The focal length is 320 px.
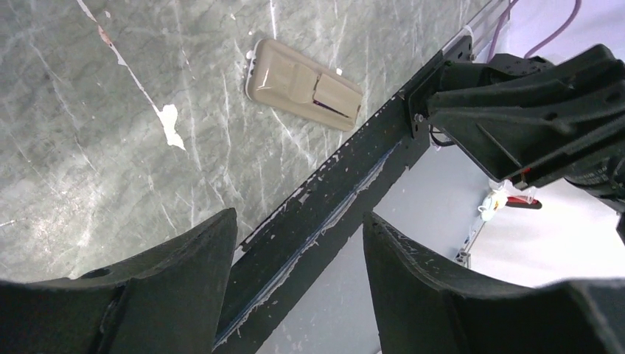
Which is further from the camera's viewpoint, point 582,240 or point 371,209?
point 582,240

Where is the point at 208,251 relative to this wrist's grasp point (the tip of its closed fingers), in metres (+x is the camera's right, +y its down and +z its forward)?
(-0.029, 0.007, -0.041)

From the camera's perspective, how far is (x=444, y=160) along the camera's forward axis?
0.562m

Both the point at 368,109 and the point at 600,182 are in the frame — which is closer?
the point at 600,182

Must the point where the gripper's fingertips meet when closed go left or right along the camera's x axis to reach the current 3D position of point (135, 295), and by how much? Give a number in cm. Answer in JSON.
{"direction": "left", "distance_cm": 3.0}

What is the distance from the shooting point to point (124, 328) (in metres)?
0.061

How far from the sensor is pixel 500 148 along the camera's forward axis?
25.2cm

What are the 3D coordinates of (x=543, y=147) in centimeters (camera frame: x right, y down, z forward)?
(17.3, -2.3, 23.5)

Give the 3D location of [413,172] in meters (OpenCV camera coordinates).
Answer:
(0.154, -0.010, 0.483)

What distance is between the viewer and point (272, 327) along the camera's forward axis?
34.1cm

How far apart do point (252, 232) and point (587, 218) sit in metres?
1.019

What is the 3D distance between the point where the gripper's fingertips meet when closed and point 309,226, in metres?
0.203

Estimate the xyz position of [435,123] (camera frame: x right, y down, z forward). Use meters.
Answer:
(0.102, -0.045, 0.260)

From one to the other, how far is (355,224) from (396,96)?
0.172m

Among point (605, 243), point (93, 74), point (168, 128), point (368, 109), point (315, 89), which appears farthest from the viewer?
point (605, 243)

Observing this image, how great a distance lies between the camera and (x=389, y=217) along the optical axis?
46.5 cm

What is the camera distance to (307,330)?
390 mm

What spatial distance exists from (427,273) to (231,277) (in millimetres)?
245

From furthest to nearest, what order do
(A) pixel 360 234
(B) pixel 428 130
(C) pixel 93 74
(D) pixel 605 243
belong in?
(D) pixel 605 243
(B) pixel 428 130
(A) pixel 360 234
(C) pixel 93 74

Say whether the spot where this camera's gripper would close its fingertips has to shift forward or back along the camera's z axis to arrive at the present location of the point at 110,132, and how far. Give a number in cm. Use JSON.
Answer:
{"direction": "forward", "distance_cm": 4.5}

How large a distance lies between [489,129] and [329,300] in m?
0.279

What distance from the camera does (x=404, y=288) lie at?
0.270ft

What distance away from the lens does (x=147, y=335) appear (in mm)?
69

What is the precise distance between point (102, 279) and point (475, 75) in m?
0.462

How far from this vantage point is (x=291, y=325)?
36.5cm

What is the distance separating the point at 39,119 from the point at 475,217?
84.0 centimetres
